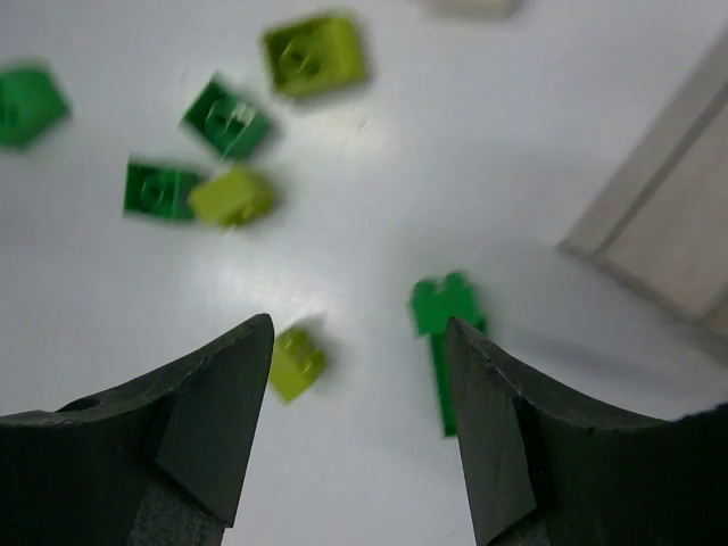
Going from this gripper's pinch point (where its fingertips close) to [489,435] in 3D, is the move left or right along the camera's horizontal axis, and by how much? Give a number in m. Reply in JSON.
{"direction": "right", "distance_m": 0.029}

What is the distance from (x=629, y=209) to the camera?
222mm

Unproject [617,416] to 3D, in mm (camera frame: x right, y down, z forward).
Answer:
(38, 23, 68)

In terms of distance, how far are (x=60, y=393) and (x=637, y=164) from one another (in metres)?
0.369

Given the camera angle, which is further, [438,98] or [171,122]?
[171,122]

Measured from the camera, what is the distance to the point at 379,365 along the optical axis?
0.254 m

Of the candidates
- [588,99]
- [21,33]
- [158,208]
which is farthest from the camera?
[21,33]

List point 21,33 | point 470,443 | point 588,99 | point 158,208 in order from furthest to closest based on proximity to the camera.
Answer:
point 21,33 → point 158,208 → point 588,99 → point 470,443

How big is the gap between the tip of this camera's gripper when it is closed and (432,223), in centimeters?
10.7

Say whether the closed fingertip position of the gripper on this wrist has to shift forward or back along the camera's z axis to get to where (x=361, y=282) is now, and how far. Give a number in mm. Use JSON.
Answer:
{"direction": "forward", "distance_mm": 100}

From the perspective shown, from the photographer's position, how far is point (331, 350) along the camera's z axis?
0.844ft

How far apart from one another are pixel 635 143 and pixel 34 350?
0.377 m

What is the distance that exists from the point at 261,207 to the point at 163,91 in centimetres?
9.3

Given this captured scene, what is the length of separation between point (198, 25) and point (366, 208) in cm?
13.9

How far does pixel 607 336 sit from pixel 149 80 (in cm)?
29.0

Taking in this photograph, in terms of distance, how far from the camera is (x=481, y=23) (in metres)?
0.223

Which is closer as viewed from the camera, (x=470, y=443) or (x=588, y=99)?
(x=470, y=443)

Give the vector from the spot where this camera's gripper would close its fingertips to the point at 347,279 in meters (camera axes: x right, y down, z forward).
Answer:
(-0.009, -0.014, 0.101)

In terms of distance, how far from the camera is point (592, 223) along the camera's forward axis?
0.742 feet

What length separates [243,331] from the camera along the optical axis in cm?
12.5

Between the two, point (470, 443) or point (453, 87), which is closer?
point (470, 443)

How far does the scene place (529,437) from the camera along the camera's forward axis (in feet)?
0.220

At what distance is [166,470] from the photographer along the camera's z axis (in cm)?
7.6

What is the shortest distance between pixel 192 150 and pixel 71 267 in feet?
0.366

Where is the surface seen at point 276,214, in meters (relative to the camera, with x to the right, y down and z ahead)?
(-0.054, -0.032, 0.252)

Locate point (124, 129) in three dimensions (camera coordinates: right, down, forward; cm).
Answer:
(-14.6, -8.3, 26.1)

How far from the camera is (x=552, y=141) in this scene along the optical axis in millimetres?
225
